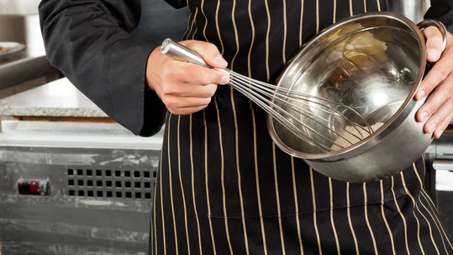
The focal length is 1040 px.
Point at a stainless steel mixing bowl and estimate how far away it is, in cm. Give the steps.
Pixel: (366, 87)
Edges: (339, 178), (385, 12)
Size in the image = √((385 − 339)² + (178 − 12)²) = 172 px
Real size ≈ 22.6 cm
Depth = focal length × real size / size in the image = 1040 × 22.6 / 172 = 136.7 cm
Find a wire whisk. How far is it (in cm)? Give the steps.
Pixel: (292, 108)
Edges: (162, 45), (364, 138)
Size in the image = √((364 − 162)² + (138 − 45)²) = 222 px
Real size ≈ 28.9 cm
Depth = focal length × real size / size in the image = 1040 × 28.9 / 222 = 135.4 cm
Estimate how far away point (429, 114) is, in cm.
120.5
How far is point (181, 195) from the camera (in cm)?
144.6
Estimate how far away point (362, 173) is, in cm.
121.8
